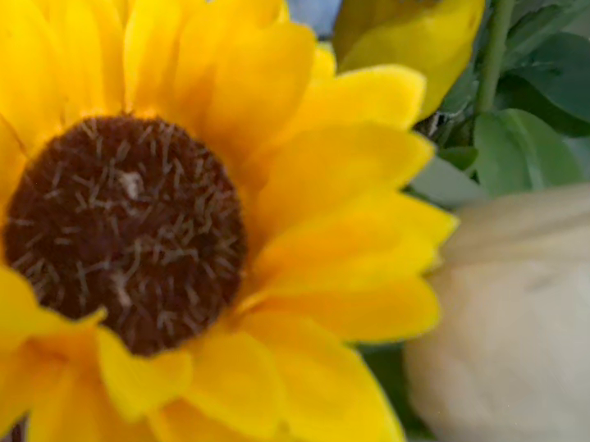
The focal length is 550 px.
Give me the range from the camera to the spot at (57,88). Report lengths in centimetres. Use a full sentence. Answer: The spot at (57,88) sits 7.4 cm from the camera.
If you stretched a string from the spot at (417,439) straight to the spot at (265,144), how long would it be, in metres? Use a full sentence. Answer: The actual distance between the spot at (417,439) and the spot at (265,144) is close to 0.037 m.
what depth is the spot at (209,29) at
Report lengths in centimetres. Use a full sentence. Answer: In this image, the depth of the spot at (209,29) is roughly 7.7 cm.
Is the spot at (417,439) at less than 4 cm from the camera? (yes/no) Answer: no
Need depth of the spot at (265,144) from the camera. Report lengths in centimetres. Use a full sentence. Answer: Relative to the camera, the spot at (265,144) sits at a depth of 7.8 cm.
